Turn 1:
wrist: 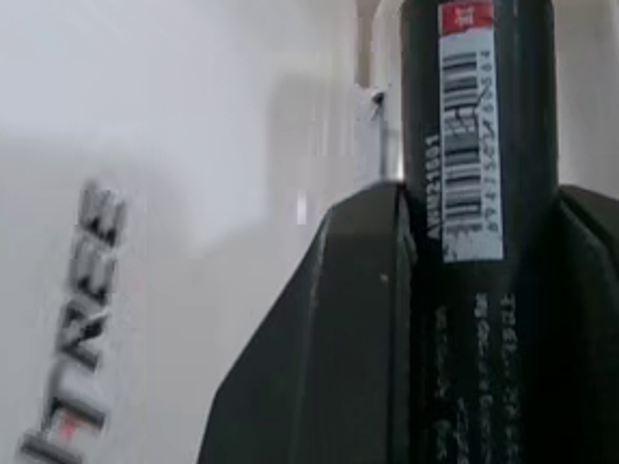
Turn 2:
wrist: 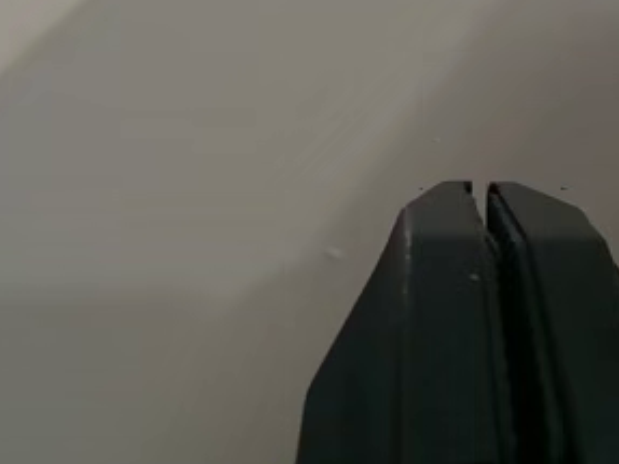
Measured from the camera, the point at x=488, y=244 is 3.0 inches away.
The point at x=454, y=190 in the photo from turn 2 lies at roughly 3.3 inches from the camera.
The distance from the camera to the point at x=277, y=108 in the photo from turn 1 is 5.8 inches.
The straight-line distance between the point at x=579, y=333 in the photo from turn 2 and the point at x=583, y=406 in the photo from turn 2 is 0.3 inches.
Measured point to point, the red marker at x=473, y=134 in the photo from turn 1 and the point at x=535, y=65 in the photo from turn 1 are 0.5 inches apart.
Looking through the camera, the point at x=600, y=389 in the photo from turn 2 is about 2.4 inches away.
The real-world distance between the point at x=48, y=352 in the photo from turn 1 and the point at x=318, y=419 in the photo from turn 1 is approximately 2.0 inches.
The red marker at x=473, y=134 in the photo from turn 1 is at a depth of 3.4 inches.
